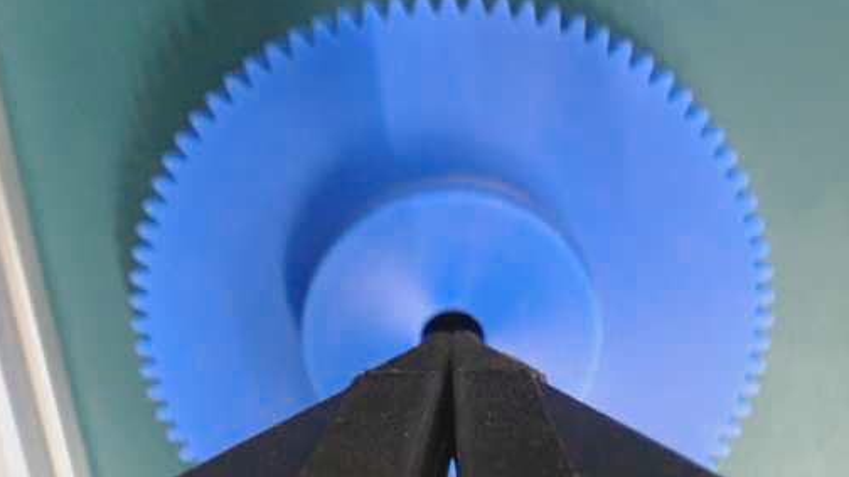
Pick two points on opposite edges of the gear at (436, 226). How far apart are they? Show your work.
Real span ≈ 12.5 cm
Endpoints: (142, 224), (762, 230)
Span in pixels = sqrt((762 - 142)^2 + (230 - 224)^2) = 620 px
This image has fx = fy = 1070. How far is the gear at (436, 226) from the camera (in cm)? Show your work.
Depth = focal length * real span / span in pixels = 1070 * 12.5 / 620 = 21.6 cm
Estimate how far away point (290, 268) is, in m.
0.22
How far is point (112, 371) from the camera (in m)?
0.24
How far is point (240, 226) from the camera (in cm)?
21.5
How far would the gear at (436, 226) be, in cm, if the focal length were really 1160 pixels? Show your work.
Depth = focal length * real span / span in pixels = 1160 * 12.5 / 620 = 23.4 cm
